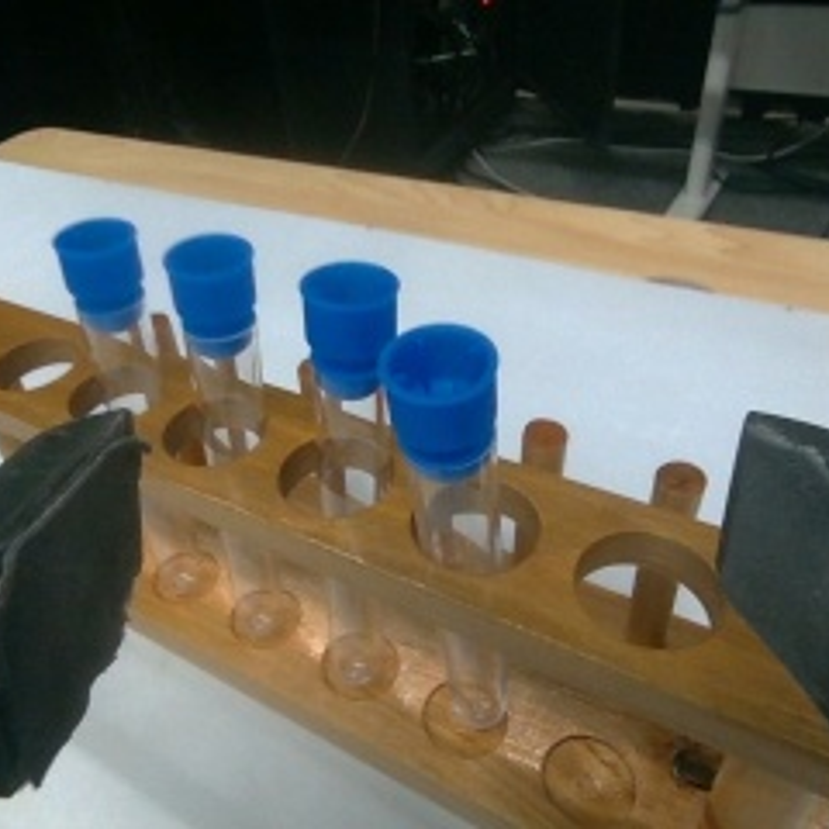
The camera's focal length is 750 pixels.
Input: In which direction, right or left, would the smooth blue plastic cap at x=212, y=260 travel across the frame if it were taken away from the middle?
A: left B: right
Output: A: left
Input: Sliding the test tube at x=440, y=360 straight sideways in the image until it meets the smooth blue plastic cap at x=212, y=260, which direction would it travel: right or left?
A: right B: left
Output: B: left
